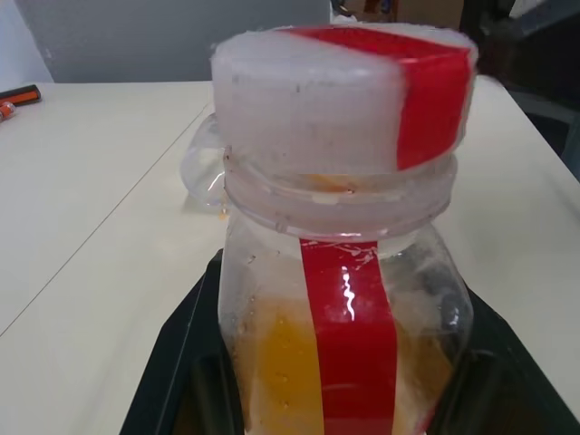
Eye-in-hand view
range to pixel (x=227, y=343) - 0.063 m
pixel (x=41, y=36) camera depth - 0.687 m
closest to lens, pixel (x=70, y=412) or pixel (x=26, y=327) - Pixel (x=70, y=412)
